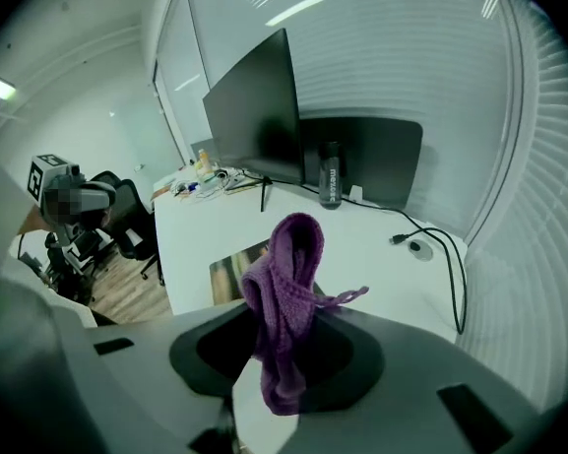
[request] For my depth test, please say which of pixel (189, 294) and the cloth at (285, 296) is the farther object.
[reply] pixel (189, 294)
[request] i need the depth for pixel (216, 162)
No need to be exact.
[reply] 1.10 meters
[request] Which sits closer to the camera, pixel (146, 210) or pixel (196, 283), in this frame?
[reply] pixel (196, 283)
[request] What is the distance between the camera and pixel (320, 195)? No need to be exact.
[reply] 0.46 meters
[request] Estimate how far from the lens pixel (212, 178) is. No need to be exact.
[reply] 0.79 meters
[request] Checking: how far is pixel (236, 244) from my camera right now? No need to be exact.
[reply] 0.40 meters
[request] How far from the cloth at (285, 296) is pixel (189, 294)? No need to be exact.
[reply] 0.32 meters
